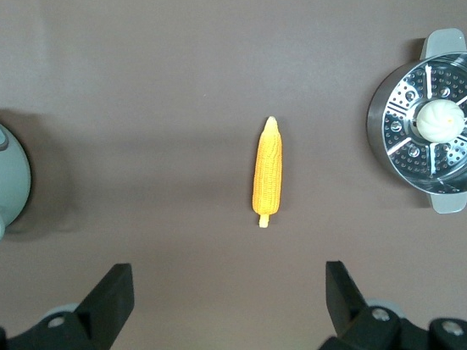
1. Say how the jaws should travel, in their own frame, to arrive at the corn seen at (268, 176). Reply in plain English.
The gripper should go 44 millimeters to the right, 42 millimeters down and 430 millimeters forward.
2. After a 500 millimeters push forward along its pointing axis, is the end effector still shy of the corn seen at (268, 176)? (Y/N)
N
